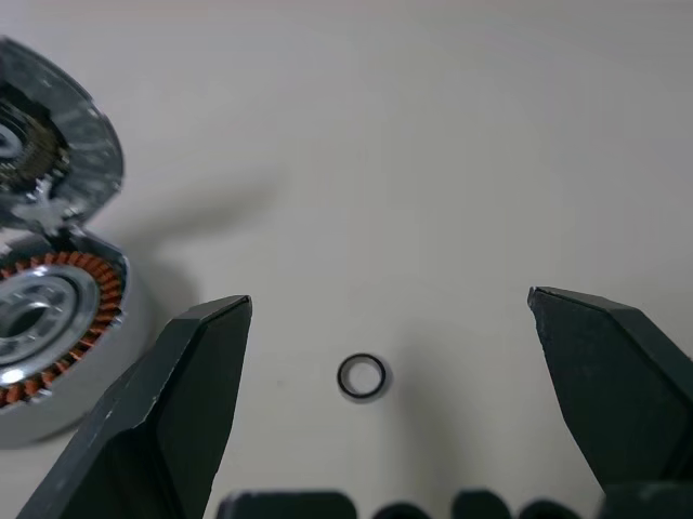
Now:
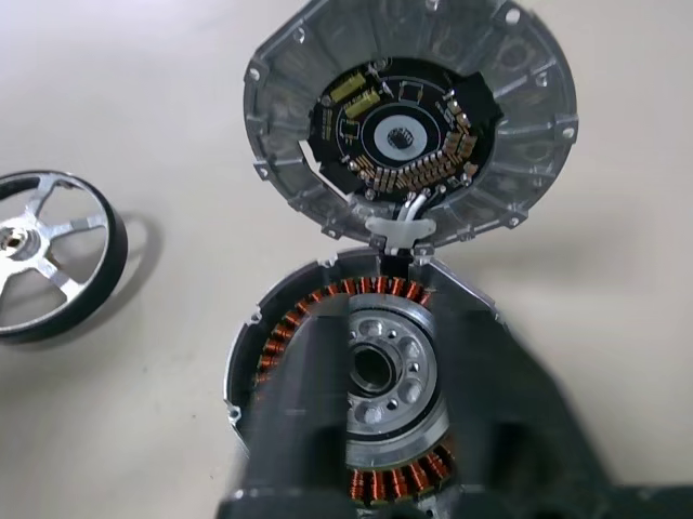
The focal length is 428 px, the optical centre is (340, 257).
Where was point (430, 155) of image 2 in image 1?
[28, 148]
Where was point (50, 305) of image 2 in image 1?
out of view
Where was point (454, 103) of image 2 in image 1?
[13, 106]
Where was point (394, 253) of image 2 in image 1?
[56, 234]
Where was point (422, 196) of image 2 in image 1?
[45, 181]
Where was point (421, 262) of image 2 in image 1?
[77, 235]
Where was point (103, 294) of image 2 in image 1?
out of view
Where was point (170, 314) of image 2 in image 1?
out of view
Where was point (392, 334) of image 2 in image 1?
[49, 292]
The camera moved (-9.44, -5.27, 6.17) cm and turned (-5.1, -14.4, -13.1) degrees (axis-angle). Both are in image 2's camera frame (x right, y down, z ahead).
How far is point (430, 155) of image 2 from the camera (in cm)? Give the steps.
In image 1: (28, 148)
Lens distortion: small
With the camera's turn undone = (28, 148) rotated by (5.1, 14.4, 13.1) degrees = (194, 73)
Parallax in x = 194 − 430 = -236 px
Pixels from centre = 194 − 340 = -146 px
Depth = (focal length × move right − pixels from centre × move ahead) ÷ parallax = (428 × (-9.44) − (-146) × 6.17) ÷ (-236) = (-4040.32 − (-900.82)) ÷ (-236) = -3139.5 ÷ (-236) = 13.3 cm
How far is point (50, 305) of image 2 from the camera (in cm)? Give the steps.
In image 1: out of view, so can't triangulate
Depth by eye ≈ 19.7 cm
